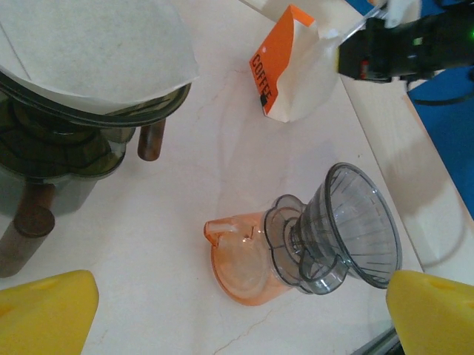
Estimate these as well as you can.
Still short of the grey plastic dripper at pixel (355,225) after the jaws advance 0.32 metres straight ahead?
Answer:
no
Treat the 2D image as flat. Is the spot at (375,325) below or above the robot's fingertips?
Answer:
In the 2D image, the spot at (375,325) is below the robot's fingertips.
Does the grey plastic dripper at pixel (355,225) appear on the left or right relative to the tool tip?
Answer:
It's right for the grey plastic dripper at pixel (355,225).
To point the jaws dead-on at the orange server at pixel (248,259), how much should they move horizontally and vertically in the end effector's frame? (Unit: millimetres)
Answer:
The in-plane displacement from the gripper axis to the orange server at pixel (248,259) amounts to 8 millimetres to the right and 124 millimetres down.
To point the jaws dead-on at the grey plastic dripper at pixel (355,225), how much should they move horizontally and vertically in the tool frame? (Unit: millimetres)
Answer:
Aligning the claw with the grey plastic dripper at pixel (355,225) in the gripper's own frame takes 108 millimetres to the right and 86 millimetres down.
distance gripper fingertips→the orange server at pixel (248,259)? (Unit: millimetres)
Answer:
Distance is 197 millimetres.
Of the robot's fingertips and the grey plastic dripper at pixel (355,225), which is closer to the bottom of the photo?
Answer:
The robot's fingertips are nearer the bottom of the photo than the grey plastic dripper at pixel (355,225).
